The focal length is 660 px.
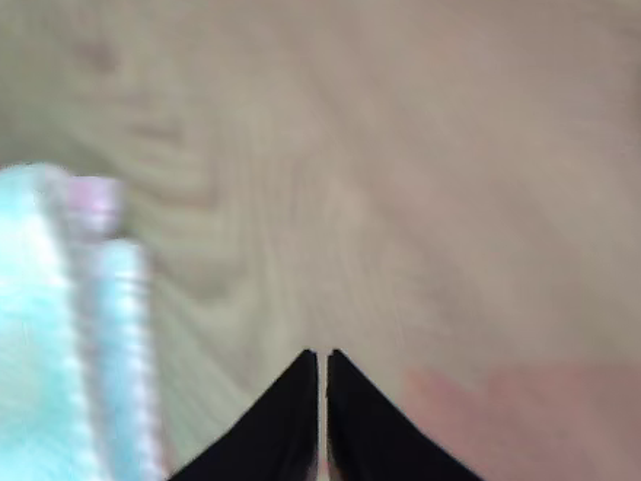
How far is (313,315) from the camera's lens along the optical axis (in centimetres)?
20.0

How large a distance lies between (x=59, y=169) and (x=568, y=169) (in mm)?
163

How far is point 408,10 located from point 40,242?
0.468 feet

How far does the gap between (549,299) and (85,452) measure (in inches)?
5.62

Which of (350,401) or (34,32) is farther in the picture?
(34,32)

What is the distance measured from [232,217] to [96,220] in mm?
44

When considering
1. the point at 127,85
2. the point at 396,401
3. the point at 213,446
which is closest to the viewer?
the point at 213,446

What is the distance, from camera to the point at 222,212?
0.210m

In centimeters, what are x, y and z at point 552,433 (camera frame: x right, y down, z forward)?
(6.5, 5.4, 18.8)

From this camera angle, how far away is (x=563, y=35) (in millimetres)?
218

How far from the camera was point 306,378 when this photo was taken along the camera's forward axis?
4.51 inches

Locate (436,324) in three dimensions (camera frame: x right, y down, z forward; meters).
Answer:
(0.034, 0.025, 0.197)

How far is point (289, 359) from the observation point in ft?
0.646

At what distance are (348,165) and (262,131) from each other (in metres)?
0.031

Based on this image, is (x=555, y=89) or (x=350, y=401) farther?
(x=555, y=89)

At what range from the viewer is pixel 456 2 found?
224mm

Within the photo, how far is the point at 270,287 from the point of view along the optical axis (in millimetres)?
203

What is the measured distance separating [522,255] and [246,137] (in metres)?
0.095

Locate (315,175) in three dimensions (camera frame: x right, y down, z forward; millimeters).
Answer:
(-2, -21, 211)

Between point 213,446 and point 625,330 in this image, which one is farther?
point 625,330

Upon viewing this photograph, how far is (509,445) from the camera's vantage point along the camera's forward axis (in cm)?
18.8

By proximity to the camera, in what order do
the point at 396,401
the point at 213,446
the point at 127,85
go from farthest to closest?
the point at 127,85 → the point at 396,401 → the point at 213,446

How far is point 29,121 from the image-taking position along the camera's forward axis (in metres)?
0.221
